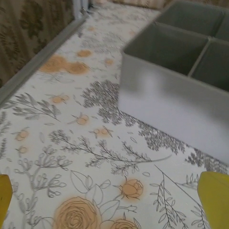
The distance from the fingertips to the metal rail located at 8,90 is 225 mm.
